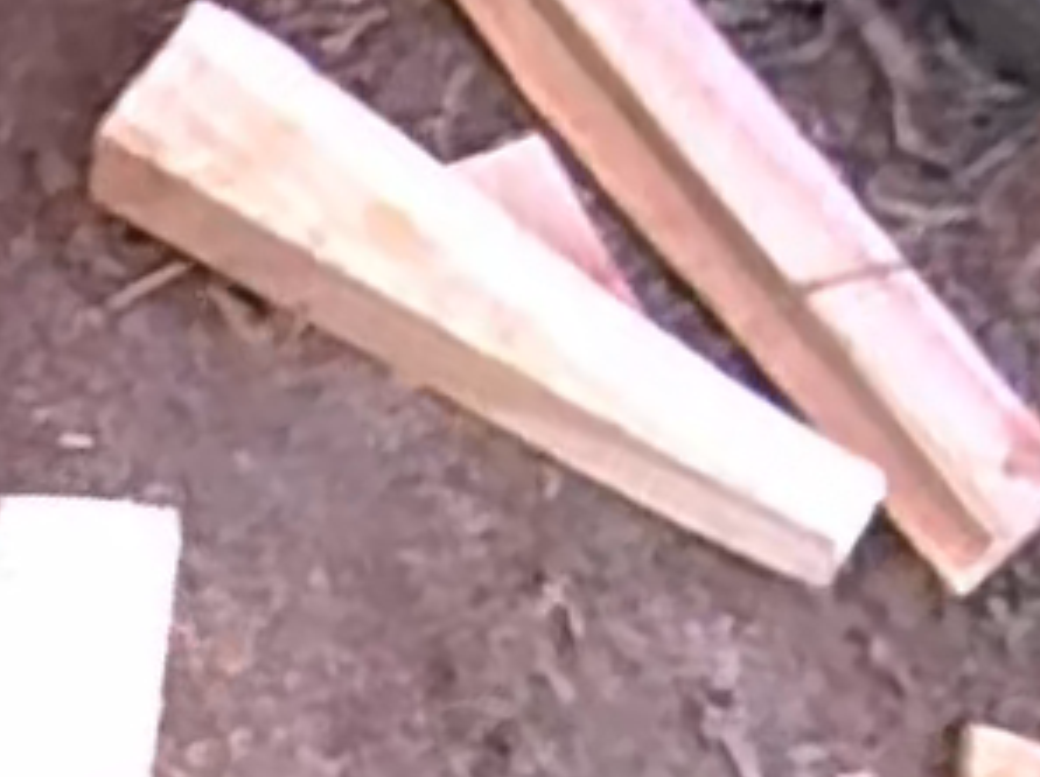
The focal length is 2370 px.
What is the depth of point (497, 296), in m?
0.679
